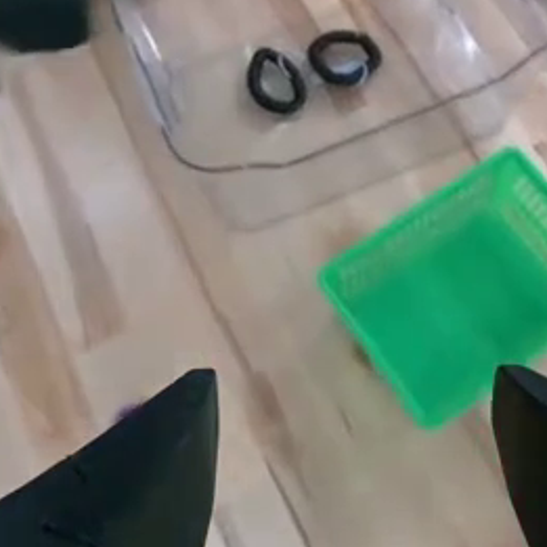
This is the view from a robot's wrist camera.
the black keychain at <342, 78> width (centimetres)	5.5
